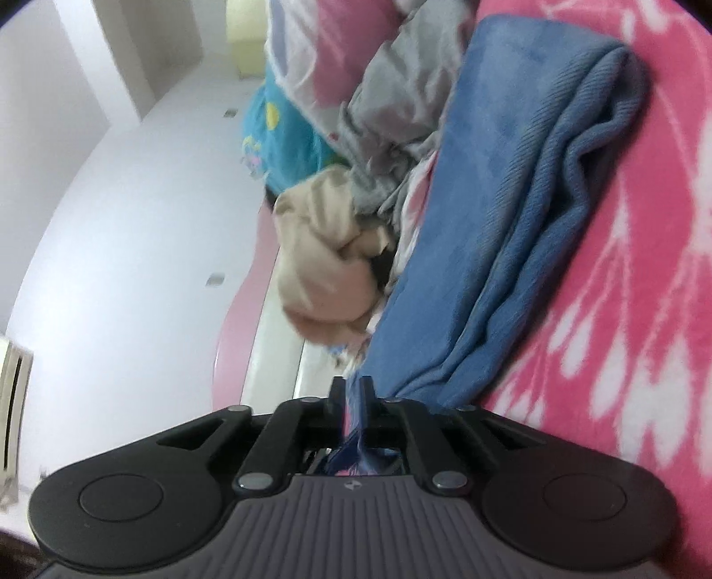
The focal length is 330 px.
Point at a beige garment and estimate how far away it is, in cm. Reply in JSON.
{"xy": [327, 288], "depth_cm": 58.4}
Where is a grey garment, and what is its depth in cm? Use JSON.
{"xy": [389, 125], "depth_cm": 39.6}
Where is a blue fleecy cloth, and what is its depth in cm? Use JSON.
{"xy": [547, 99], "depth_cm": 6.9}
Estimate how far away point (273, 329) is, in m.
1.249
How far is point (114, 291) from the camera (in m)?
1.332
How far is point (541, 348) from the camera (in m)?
0.099
